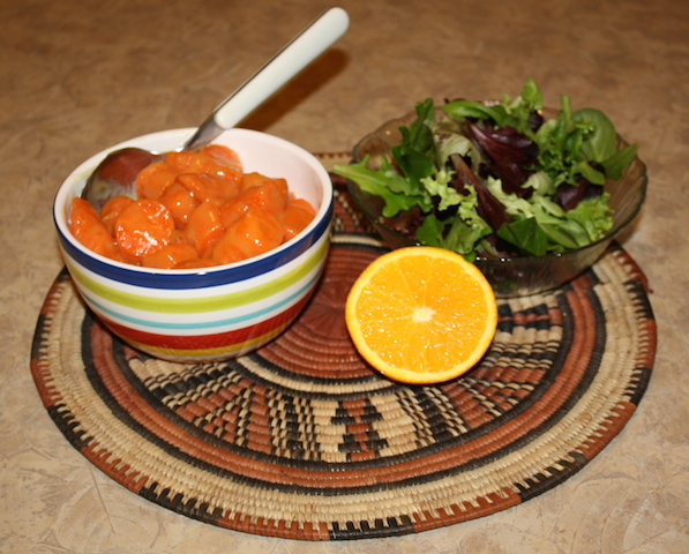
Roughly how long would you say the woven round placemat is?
About 29.2cm.
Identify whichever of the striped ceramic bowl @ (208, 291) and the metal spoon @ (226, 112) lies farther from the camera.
The metal spoon.
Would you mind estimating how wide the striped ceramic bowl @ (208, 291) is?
About 12.4cm.
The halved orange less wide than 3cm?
No.
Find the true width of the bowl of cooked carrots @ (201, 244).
About 13.2cm.
